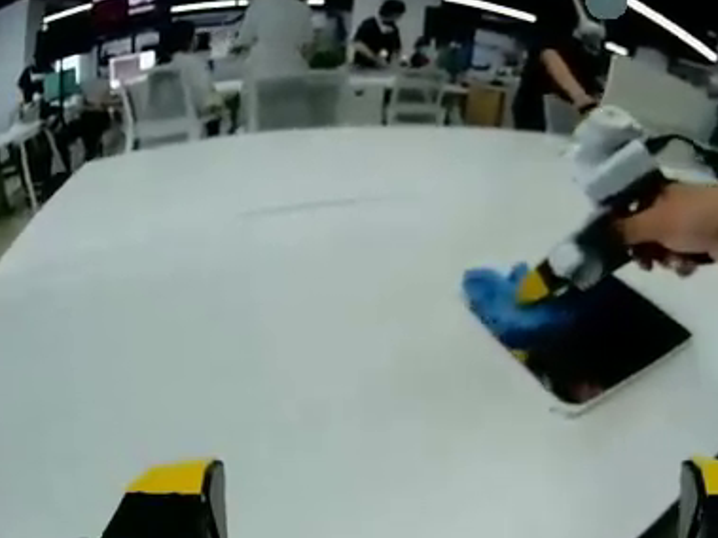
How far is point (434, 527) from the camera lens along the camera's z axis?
0.202m

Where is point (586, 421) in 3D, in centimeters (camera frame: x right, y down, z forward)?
(17.4, 12.1, 26.2)

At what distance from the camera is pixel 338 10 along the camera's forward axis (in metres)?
5.035

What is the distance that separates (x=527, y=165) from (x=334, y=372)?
0.830 metres

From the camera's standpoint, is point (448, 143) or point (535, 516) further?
point (448, 143)

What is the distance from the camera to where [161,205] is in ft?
2.111

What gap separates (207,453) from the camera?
9.76 inches

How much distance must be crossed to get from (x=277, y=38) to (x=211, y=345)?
2321 millimetres

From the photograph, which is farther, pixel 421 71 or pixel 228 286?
pixel 421 71

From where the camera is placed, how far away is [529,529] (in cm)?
19.3

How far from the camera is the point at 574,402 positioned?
0.903 ft

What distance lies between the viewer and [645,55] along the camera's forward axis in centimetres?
413.7

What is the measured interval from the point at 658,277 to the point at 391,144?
28.91 inches

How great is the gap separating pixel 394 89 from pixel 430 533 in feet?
10.840

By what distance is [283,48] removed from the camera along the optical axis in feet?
7.070

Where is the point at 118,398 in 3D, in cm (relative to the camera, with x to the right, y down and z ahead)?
(-20.9, 10.2, 28.3)

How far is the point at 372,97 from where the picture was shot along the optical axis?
293.9 cm

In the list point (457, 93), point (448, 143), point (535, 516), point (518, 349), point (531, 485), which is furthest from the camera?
point (457, 93)

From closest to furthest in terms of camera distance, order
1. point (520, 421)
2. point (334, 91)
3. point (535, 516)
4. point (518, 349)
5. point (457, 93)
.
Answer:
point (535, 516), point (520, 421), point (518, 349), point (334, 91), point (457, 93)

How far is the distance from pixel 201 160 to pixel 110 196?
24.8 cm

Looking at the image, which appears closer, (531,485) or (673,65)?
(531,485)

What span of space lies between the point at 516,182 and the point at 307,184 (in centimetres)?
42.4

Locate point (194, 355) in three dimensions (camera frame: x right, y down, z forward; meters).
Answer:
(-0.150, 0.073, 0.334)
